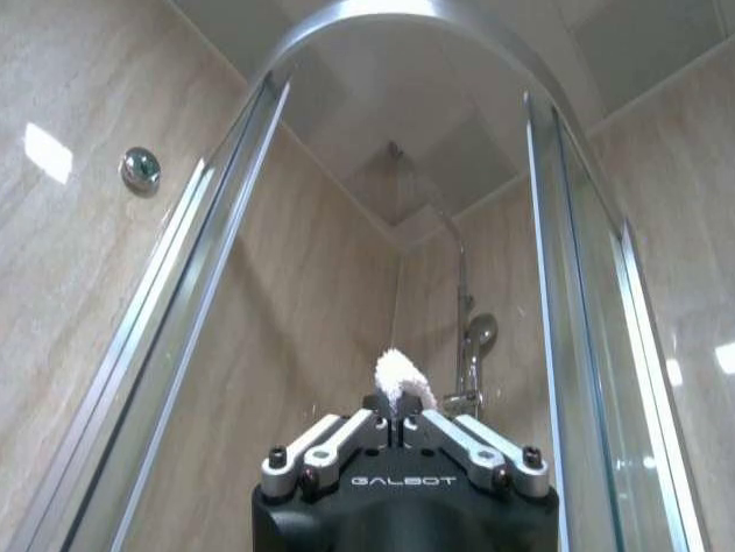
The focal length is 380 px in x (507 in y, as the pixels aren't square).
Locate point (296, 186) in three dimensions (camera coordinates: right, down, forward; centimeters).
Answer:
(-25.7, -24.1, 136.0)

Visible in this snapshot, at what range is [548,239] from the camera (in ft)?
2.03

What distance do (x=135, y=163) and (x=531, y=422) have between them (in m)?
1.15

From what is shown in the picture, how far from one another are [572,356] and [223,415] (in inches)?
33.44

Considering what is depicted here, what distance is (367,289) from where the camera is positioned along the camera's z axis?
1.48 m

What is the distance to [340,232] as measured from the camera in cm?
145.8

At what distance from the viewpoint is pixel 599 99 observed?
110.9 cm

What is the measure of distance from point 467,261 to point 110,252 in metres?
1.10

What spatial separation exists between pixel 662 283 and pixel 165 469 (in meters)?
1.20

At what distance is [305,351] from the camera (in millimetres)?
1220

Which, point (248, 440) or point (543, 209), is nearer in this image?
point (543, 209)

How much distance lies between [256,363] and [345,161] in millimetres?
641

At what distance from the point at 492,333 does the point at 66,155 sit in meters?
1.20

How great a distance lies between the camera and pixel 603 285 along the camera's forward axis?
2.626 feet

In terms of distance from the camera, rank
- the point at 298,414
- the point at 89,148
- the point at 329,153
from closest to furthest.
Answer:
the point at 89,148 → the point at 298,414 → the point at 329,153

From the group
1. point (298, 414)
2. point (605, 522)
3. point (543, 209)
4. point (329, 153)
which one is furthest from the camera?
point (329, 153)

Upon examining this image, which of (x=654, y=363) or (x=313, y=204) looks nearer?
(x=654, y=363)

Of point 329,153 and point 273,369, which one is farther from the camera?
point 329,153

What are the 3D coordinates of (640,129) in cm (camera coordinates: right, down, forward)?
(76.7, -30.9, 105.0)

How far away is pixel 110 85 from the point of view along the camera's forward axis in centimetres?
102.2

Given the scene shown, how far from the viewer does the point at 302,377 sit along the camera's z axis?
1.19m

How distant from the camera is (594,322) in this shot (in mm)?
552

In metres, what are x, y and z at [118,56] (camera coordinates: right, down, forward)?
(-0.699, -0.461, 1.056)
